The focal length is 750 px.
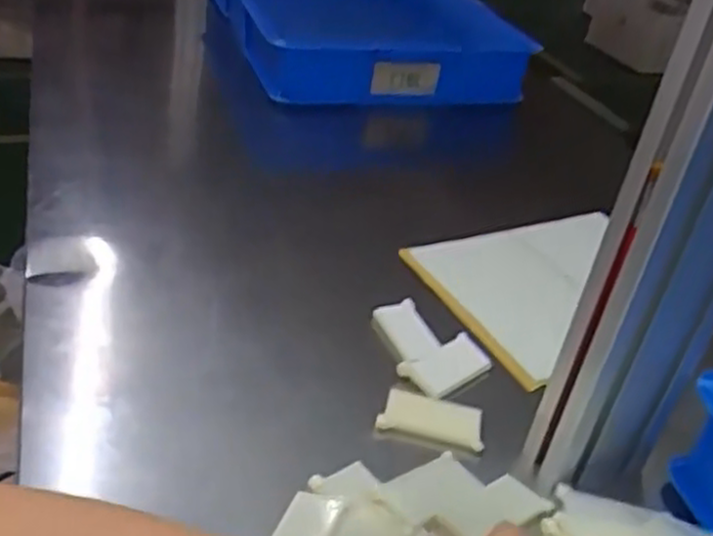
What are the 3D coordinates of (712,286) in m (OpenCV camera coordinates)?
(0.211, 0.011, 0.455)

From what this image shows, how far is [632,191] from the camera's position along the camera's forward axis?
1.395 ft

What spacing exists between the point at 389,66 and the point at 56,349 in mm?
585

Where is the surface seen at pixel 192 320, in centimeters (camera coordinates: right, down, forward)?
(-13.4, 4.3, 61.3)

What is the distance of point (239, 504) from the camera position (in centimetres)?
46.7

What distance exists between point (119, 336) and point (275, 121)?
22.50 inches

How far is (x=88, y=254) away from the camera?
25.51 inches

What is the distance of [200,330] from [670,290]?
0.346 metres

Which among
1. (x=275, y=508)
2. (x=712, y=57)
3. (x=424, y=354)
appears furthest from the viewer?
(x=424, y=354)

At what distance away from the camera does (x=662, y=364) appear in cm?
48.9

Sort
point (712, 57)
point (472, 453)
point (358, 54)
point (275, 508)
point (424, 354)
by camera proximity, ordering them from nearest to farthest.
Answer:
point (712, 57)
point (275, 508)
point (472, 453)
point (424, 354)
point (358, 54)

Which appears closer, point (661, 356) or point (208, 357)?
point (661, 356)

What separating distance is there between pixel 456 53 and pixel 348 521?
2.270 ft

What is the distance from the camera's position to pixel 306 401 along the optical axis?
0.538 metres

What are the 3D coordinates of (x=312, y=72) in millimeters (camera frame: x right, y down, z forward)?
(-58, -253, 980)

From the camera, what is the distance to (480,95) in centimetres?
102.9

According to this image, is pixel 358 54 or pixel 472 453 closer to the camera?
pixel 472 453

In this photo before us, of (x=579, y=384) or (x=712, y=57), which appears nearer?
(x=712, y=57)

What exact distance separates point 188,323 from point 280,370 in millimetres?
98

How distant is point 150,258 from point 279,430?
9.66 inches

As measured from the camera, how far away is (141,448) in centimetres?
49.6

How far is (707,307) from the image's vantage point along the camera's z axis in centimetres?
46.4

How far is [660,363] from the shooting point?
1.601 ft
